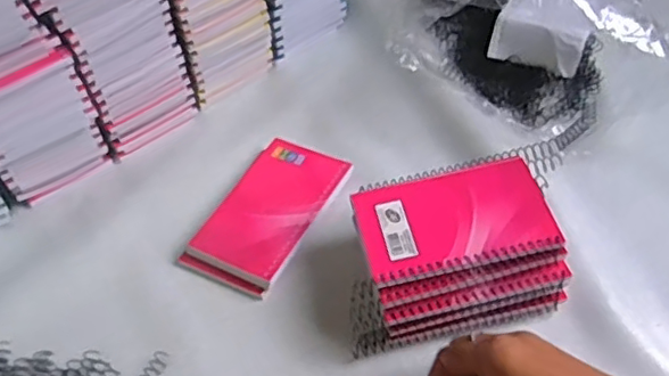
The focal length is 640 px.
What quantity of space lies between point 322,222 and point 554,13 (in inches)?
11.13

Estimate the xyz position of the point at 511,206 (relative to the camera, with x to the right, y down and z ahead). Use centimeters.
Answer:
(12.3, 1.3, 44.8)

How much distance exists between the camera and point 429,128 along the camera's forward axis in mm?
582

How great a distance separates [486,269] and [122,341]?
0.267 m

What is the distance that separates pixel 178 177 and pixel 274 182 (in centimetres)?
10.1

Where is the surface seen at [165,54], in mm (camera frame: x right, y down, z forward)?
(-151, -119, 575)

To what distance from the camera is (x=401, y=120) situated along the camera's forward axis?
595mm

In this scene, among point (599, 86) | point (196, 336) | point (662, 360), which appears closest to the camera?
point (662, 360)

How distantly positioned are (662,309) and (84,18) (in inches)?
18.85

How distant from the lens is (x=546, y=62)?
58.6cm

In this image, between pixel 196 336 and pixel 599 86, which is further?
pixel 599 86

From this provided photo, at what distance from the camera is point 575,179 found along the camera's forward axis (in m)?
0.533

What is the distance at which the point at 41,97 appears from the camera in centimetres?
50.9

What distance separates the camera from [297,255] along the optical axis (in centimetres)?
49.8

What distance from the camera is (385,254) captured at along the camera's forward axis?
17.19 inches

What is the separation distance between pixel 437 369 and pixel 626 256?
0.189 meters

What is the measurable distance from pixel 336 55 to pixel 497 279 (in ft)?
1.054

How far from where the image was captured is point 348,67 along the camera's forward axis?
0.646 metres

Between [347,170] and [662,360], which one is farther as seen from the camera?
[347,170]

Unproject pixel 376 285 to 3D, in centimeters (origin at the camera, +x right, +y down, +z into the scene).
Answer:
(2.7, 6.4, 42.6)

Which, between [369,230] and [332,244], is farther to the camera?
[332,244]

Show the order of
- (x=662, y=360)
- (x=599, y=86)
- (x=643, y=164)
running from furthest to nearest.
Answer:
(x=599, y=86) → (x=643, y=164) → (x=662, y=360)

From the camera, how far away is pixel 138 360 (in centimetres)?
46.4
